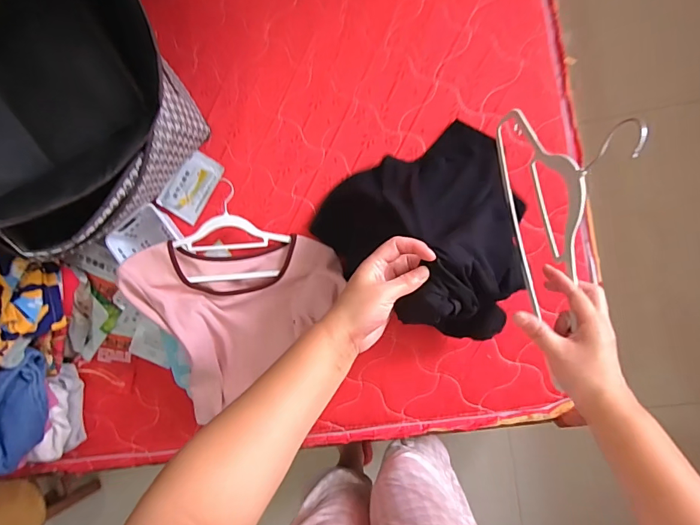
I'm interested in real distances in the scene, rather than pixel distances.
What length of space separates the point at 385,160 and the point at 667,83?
39.57 inches

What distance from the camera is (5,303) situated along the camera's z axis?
2.391 feet

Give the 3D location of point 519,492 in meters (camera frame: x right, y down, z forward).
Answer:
(0.473, 0.653, 1.219)

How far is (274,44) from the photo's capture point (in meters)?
0.82

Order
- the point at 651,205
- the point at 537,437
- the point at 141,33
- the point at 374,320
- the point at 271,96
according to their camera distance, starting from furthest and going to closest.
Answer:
the point at 651,205 > the point at 537,437 > the point at 271,96 > the point at 141,33 > the point at 374,320

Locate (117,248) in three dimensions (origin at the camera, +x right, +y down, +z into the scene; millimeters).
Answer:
(-463, -28, 798)

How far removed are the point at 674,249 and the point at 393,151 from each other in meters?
1.01

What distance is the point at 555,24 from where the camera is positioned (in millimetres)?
786

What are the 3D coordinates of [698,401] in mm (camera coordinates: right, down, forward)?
(1009, 406, 1300)

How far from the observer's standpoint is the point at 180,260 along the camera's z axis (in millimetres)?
755

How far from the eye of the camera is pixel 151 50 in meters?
0.63

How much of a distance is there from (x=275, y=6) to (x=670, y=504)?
3.044 ft

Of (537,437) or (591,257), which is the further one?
(537,437)

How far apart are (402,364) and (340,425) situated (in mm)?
184

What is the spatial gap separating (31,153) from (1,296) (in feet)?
0.95

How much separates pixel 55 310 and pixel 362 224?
0.64 meters

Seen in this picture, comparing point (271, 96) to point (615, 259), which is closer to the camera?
point (271, 96)

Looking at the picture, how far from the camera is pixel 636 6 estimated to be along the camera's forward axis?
1246mm

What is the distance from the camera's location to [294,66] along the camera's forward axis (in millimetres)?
822

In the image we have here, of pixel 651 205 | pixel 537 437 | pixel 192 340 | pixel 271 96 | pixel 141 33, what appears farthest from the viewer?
pixel 651 205

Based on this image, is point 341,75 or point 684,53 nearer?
point 341,75

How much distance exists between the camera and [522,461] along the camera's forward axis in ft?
3.92

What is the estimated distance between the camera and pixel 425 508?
647mm
